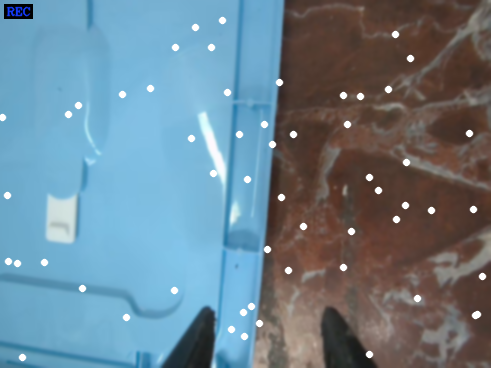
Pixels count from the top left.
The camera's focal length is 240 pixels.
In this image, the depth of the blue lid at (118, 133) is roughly 14 centimetres.
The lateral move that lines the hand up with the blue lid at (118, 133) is 8 centimetres to the left.
